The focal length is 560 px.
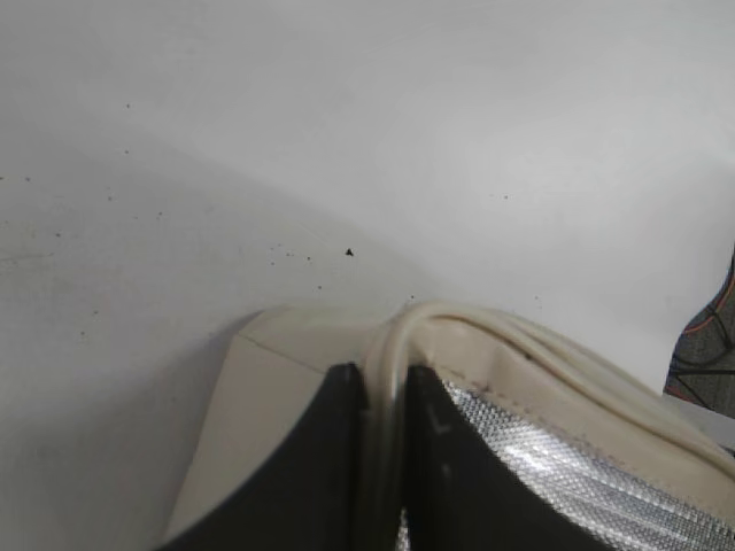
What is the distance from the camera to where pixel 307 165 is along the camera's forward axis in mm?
256

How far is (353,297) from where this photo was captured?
259 mm

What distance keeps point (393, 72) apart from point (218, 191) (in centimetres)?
10.2

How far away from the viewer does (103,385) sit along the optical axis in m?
0.22

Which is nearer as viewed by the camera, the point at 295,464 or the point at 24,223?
the point at 295,464

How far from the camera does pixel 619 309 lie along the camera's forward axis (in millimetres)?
311

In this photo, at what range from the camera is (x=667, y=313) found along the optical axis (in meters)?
0.32

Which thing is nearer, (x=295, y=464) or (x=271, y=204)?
(x=295, y=464)

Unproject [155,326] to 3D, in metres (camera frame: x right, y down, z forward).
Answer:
(-0.086, 0.028, 0.231)

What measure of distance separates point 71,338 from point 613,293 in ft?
0.87

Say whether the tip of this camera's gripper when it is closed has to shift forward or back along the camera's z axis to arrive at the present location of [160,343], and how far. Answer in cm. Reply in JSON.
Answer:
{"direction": "forward", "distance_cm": 11.1}

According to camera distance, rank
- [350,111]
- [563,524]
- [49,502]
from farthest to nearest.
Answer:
[350,111] → [49,502] → [563,524]

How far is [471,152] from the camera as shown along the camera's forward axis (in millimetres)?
284

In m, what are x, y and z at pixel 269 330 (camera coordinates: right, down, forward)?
(-0.040, 0.030, 0.232)

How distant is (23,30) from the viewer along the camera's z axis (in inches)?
8.81

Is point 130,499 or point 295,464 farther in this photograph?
point 130,499

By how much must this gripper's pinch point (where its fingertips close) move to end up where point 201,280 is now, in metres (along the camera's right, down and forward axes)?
(-0.073, -0.025, 0.118)

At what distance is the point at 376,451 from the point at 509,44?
0.25 meters

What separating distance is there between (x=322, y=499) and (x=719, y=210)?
0.35 metres

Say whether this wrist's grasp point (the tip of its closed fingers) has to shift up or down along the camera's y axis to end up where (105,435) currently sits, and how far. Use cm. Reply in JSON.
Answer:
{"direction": "down", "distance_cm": 3.4}

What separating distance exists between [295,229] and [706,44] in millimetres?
279

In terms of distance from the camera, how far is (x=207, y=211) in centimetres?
24.1

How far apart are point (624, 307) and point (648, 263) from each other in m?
0.03

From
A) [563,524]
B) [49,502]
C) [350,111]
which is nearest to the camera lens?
[563,524]

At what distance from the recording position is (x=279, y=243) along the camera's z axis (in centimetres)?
24.9

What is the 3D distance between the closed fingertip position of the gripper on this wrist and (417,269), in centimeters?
15.5

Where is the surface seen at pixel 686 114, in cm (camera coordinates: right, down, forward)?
(18.7, -8.4, 33.5)
